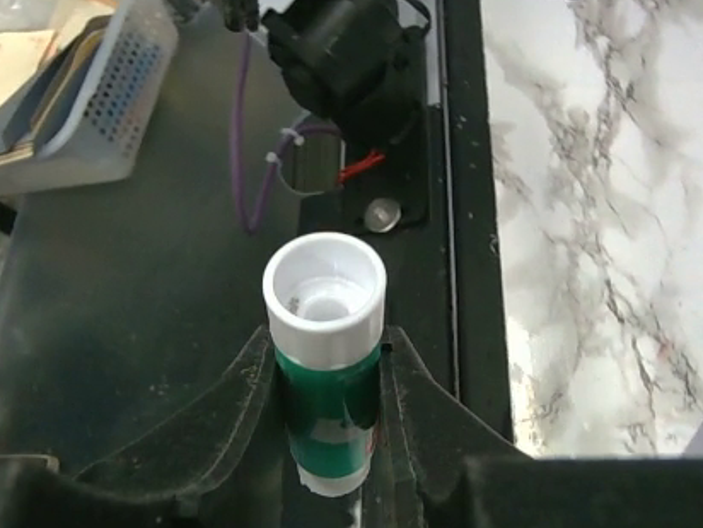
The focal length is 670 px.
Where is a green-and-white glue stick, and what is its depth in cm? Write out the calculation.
Pixel: (326, 277)
Edge pixels: (278, 364), (377, 364)
Span in the image = 377 - 278 = 99 px
Actual span ≈ 1.7 cm
Distance from the camera = focal length × actual span / span in the image = 670 × 1.7 / 99 = 11.5 cm
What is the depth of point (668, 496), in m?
0.03
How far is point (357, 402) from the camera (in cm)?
12.3
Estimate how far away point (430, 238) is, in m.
0.49
